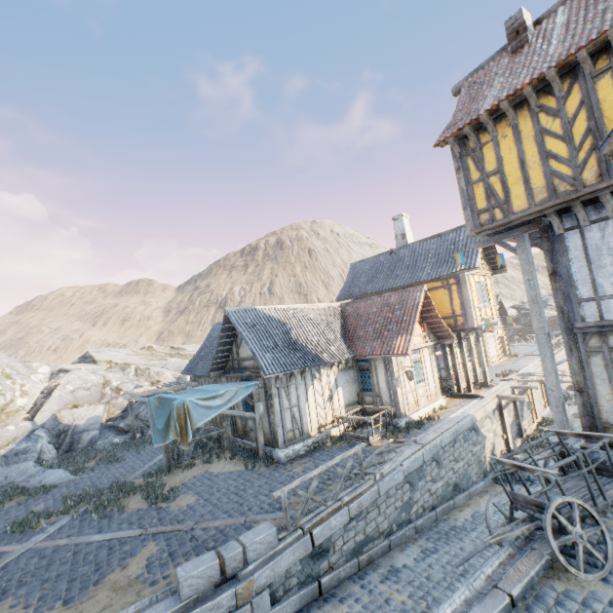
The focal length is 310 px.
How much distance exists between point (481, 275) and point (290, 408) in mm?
14015

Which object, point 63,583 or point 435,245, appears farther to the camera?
point 435,245

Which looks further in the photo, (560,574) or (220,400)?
(220,400)

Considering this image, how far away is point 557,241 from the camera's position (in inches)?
311

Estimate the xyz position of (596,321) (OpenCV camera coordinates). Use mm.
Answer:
(6920, 352, 7369)

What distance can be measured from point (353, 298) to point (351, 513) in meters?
15.5

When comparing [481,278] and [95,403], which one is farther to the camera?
[95,403]

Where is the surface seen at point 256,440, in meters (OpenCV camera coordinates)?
(-2.00, 5.39, 12.62)

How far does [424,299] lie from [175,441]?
15.0 meters

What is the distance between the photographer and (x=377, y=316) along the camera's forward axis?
16237 millimetres

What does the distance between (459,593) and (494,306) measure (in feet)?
57.2

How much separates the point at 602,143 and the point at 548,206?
8.94 feet

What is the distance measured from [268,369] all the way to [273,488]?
4038mm

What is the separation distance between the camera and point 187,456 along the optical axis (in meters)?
14.4

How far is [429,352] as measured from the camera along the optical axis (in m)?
16.8

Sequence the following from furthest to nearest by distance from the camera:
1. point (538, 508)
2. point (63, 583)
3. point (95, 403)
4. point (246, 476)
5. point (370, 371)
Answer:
point (95, 403), point (370, 371), point (246, 476), point (63, 583), point (538, 508)

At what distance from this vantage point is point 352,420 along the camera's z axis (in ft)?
46.8

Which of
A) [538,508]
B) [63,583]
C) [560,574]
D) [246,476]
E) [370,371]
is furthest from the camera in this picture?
[370,371]

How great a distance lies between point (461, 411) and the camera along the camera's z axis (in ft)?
49.8

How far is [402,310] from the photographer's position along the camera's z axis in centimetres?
1522

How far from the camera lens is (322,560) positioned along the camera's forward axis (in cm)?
772

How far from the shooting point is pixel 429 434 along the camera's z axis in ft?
41.0

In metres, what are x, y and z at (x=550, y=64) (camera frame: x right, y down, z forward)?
(5.58, -5.53, 7.07)
